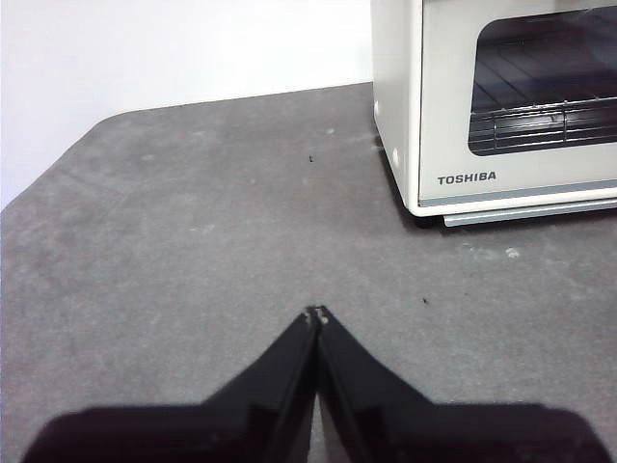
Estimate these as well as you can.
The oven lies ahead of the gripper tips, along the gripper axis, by 0.201 m.
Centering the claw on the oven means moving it 0.103 m to the right and 0.025 m up.
